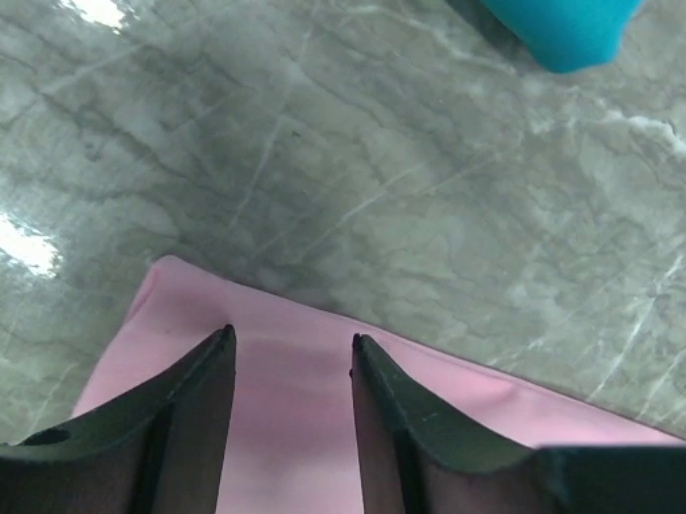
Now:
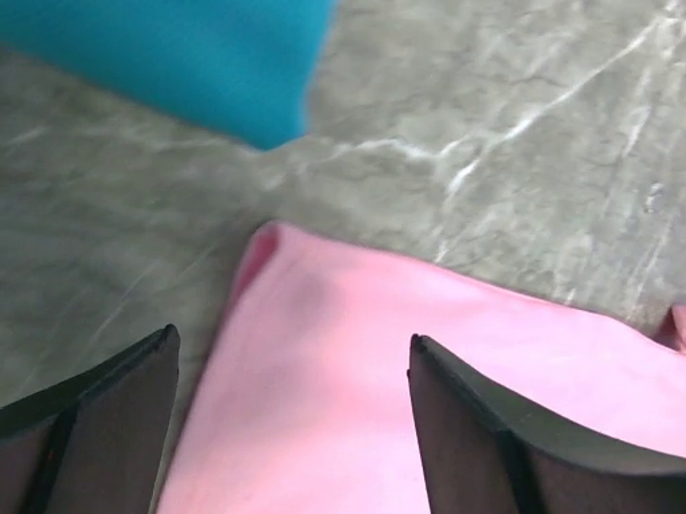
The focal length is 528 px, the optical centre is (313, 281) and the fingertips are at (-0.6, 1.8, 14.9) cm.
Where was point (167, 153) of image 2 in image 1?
[463, 64]
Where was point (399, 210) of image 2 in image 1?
[647, 201]
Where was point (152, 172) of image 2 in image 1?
[446, 77]
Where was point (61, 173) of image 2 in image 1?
[376, 51]
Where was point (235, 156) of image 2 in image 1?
[519, 88]
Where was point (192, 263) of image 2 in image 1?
[448, 179]
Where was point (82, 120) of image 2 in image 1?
[410, 9]
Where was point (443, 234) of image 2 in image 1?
[683, 246]
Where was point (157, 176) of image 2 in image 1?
[449, 83]
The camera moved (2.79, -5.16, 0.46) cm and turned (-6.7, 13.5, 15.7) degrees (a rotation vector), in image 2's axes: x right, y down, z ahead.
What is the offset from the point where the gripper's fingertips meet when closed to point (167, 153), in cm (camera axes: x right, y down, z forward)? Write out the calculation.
Same point in image 1: (463, 64)
Lens distortion: small
Without the rotation = (463, 64) rotated by (6.7, -13.5, -15.7) degrees = (267, -22)
Shift in y = -22 - 153 = -175 px
Pixels from centre = -22 - 281 = -303 px
Depth = (focal length * move down - pixels from centre * move ahead) / shift = (528 * (-5.16) - (-303) * 0.46) / (-175) = (-2724.48 - (-139.38)) / (-175) = -2585.1 / (-175) = 14.8 cm
Right of the camera = (x - centre x) * depth / focal length = (167 - 313) * 14.8 / 528 = -4.1 cm
Down from the camera = (y - centre y) * depth / focal length = (153 - 281) * 14.8 / 528 = -3.6 cm
Offset = (right, down, depth) - fingertips = (-4.1, -3.6, 14.8) - (-0.6, 1.8, 14.9) = (-3.5, -5.4, -0.1) cm
Would the fingertips close on that exact spot? no
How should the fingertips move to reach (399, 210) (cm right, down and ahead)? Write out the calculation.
Same point in image 1: (647, 201)
Lens distortion: small
Without the rotation = (647, 201) rotated by (6.7, -13.5, -15.7) degrees = (463, 83)
Shift in y = 83 - 210 = -127 px
Pixels from centre = 83 - 281 = -198 px
Depth = (focal length * move down - pixels from centre * move ahead) / shift = (528 * (-5.16) - (-198) * 0.46) / (-127) = (-2724.48 - (-91.08)) / (-127) = -2633.4 / (-127) = 20.7 cm
Right of the camera = (x - centre x) * depth / focal length = (399 - 313) * 20.7 / 528 = 3.4 cm
Down from the camera = (y - centre y) * depth / focal length = (210 - 281) * 20.7 / 528 = -2.8 cm
Offset = (right, down, depth) - fingertips = (3.4, -2.8, 20.7) - (-0.6, 1.8, 14.9) = (4.0, -4.6, 5.8) cm
Would the fingertips close on that exact spot? no
